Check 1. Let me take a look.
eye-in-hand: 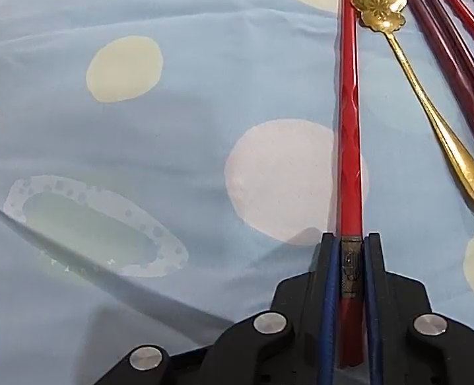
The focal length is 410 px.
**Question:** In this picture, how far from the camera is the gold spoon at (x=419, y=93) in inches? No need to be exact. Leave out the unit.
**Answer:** 6

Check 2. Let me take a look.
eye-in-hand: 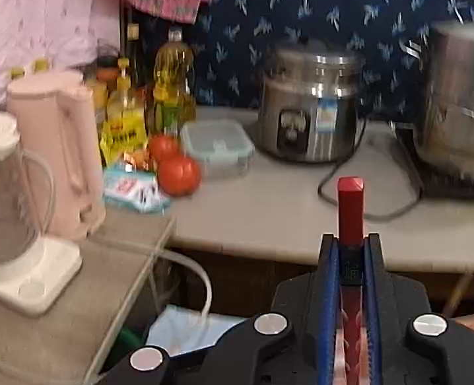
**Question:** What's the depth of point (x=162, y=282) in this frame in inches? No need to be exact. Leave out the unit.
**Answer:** 36

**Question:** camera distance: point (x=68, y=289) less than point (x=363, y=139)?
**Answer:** Yes.

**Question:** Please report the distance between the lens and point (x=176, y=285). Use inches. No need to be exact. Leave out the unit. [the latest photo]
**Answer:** 37

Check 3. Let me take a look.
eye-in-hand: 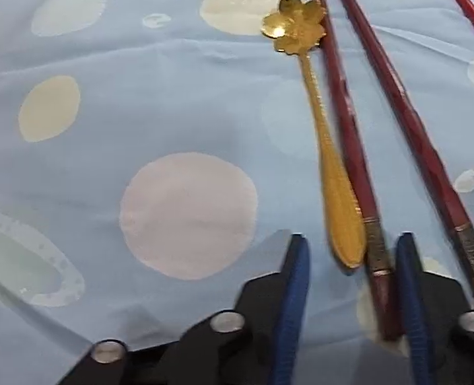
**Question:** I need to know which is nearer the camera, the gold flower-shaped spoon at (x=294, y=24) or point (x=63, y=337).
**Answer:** point (x=63, y=337)

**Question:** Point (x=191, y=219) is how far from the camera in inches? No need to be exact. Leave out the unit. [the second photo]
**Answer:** 30

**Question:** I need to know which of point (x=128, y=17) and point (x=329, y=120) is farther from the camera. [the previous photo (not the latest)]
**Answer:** point (x=128, y=17)

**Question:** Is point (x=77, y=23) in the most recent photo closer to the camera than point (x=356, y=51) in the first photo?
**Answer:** No.

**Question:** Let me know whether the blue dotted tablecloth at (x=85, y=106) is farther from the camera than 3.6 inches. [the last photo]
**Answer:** Yes.

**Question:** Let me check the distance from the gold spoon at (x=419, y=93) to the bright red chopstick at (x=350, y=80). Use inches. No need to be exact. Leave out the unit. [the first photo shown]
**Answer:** 1

